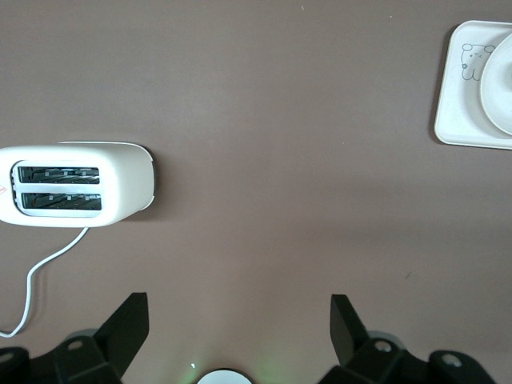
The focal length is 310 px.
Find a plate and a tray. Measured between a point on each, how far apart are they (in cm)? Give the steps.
Plate: pixel (499, 88), depth ≈ 57.7 cm
Tray: pixel (456, 112), depth ≈ 58.7 cm
Difference across the image ≈ 8.5 cm
Depth difference = 58.7 − 57.7 = 1.0 cm
Straight-line distance = √(difference across the image² + depth difference²) = √(8.5² + 1.0²) = 8.6 cm
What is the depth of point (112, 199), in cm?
48.1
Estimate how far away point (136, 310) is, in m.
0.137
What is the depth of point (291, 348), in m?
0.690
